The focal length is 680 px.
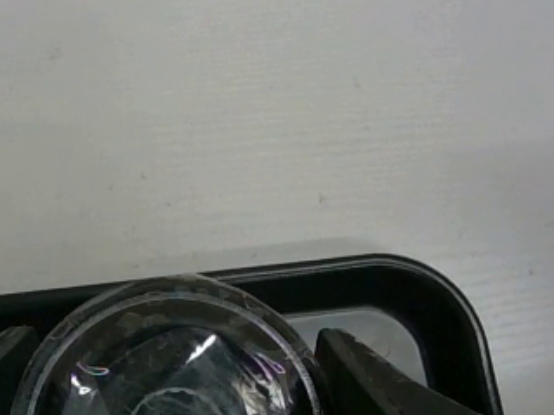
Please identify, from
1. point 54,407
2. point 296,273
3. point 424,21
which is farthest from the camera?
point 424,21

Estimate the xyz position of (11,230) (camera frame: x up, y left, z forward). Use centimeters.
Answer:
(-0.9, 10.8, 26.6)

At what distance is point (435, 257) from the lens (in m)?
0.294

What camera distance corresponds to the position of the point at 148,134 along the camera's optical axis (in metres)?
0.291

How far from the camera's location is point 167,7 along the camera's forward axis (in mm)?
314

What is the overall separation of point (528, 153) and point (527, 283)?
6.0 centimetres

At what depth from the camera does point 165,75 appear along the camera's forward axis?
0.990 feet

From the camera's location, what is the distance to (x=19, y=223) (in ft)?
0.878

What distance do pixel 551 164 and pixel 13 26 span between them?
0.247 meters

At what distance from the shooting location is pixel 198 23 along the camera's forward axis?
0.313 metres

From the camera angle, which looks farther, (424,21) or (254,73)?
(424,21)

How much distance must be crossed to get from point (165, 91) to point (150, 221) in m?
0.061

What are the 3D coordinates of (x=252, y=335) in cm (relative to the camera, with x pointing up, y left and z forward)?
(-2.5, 0.5, 13.2)

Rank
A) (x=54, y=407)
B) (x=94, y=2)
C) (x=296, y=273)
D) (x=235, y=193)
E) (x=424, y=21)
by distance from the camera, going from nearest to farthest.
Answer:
(x=54, y=407) < (x=296, y=273) < (x=235, y=193) < (x=94, y=2) < (x=424, y=21)

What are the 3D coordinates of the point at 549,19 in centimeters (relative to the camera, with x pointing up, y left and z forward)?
(8.8, -12.8, 34.6)

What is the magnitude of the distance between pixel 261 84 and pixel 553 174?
5.33 inches

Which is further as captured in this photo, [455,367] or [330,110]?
[330,110]

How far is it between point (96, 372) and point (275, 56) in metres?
0.216

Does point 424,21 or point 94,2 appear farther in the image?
point 424,21

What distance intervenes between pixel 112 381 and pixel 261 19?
0.229 m

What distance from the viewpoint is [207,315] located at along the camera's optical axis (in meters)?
0.132

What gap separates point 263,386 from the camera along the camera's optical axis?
0.421 feet

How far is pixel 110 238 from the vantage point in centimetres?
27.2
